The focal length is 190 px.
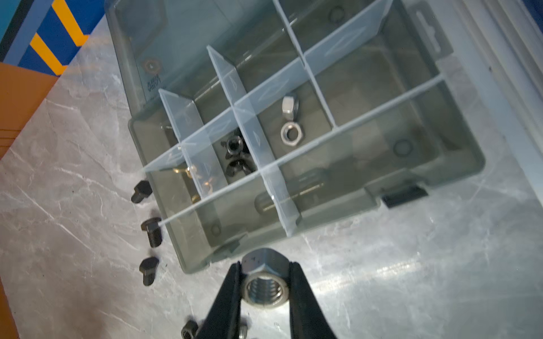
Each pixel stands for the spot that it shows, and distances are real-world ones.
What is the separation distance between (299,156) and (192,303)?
0.895 ft

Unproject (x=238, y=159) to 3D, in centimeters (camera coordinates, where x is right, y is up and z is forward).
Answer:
(-3.4, 0.6, 23.9)

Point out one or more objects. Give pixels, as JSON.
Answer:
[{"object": "containers", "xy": [329, 210]}]

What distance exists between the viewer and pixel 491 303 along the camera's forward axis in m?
0.170

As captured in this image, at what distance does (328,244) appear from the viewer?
8.53 inches

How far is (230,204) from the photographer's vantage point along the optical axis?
0.256 meters

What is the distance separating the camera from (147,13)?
28.3 cm

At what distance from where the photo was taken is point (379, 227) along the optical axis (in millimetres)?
197

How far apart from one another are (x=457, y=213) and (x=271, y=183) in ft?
0.564

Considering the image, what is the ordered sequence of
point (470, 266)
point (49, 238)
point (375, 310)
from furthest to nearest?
point (49, 238), point (375, 310), point (470, 266)

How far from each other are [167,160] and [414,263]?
0.284 m

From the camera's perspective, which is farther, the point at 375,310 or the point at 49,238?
the point at 49,238

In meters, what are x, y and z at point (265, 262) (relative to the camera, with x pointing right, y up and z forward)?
(0.000, -0.040, 0.084)

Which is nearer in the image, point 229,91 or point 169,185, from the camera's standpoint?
point 229,91

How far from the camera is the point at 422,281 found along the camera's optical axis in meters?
0.187

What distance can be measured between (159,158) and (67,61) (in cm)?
34.1

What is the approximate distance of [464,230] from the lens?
6.82 inches

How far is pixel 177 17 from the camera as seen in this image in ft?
0.869
